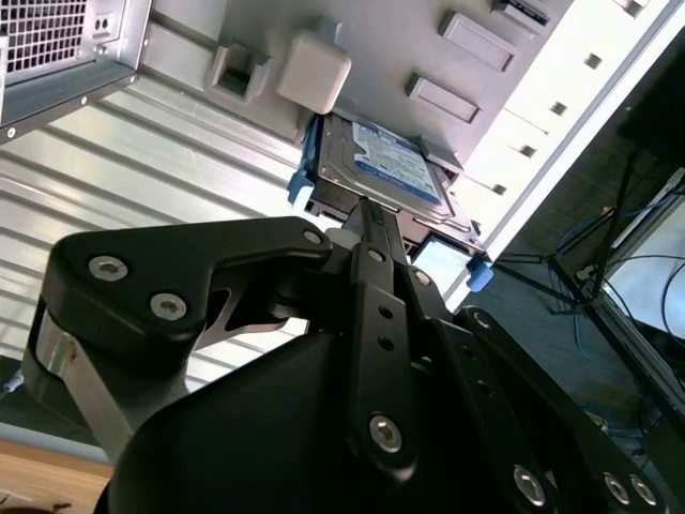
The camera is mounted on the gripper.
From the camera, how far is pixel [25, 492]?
84.2 cm.

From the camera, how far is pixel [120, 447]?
6.7 cm.

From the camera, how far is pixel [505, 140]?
35.4 cm.

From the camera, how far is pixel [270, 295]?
11.0 cm.

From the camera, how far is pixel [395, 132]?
34.1 cm.

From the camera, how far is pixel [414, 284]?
12.1 cm.

